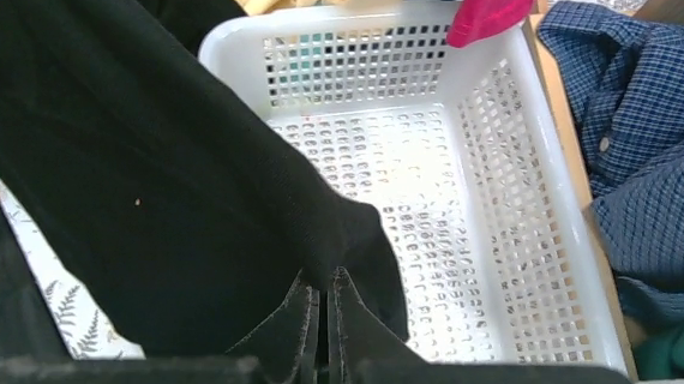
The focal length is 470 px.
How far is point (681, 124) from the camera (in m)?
0.370
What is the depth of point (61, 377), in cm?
3.4
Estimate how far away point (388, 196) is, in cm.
44.6
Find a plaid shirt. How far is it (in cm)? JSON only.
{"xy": [637, 77], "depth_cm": 38.5}
